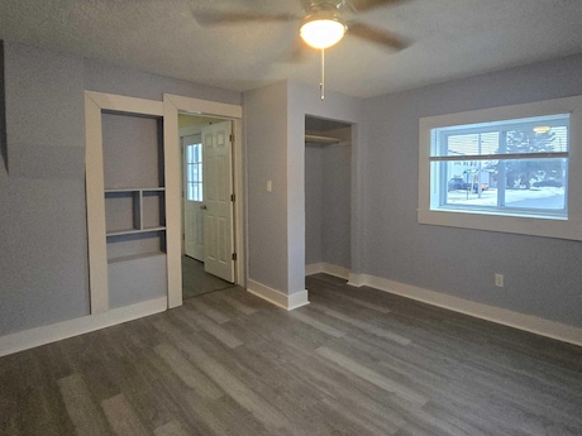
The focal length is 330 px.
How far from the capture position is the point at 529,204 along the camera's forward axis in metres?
2.97

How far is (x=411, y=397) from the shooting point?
83.4 inches

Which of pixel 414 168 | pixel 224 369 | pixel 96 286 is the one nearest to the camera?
pixel 224 369

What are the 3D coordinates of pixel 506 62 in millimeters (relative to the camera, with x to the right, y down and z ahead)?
(1896, -1371, 2690)

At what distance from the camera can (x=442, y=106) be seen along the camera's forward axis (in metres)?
3.33

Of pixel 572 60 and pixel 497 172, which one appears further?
pixel 497 172

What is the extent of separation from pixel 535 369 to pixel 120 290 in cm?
352

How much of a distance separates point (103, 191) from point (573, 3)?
12.1 feet

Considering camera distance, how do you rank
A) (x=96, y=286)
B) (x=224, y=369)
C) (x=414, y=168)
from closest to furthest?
(x=224, y=369)
(x=96, y=286)
(x=414, y=168)

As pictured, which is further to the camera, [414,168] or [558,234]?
[414,168]

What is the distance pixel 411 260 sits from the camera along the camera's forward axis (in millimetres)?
3756

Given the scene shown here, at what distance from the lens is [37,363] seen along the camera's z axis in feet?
8.52

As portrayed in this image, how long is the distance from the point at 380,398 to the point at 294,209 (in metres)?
1.91

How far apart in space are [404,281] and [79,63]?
3.87 m

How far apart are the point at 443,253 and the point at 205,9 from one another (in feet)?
10.3

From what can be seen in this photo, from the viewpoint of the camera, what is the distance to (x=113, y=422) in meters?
1.97

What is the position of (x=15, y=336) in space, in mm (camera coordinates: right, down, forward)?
(-2159, 921, 2748)

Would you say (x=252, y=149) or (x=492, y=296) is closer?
(x=492, y=296)

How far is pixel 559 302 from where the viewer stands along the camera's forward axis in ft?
9.03

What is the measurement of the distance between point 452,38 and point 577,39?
36.6 inches

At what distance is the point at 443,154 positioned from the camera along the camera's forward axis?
348 centimetres

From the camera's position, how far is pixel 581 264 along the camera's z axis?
103 inches

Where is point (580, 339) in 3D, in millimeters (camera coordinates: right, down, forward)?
(2392, 993, 2674)
